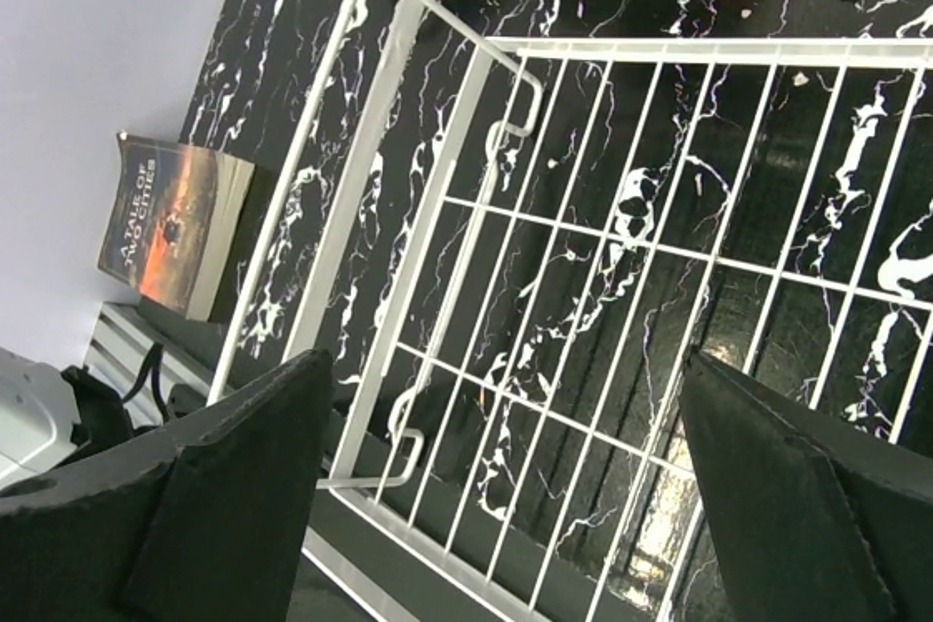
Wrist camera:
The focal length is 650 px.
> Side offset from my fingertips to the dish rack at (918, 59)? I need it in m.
That's 0.147 meters right.
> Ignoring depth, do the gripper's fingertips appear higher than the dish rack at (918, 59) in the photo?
No.
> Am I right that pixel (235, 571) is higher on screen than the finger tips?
No.
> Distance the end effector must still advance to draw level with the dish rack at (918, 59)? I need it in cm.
Looks like 12.6 centimeters.
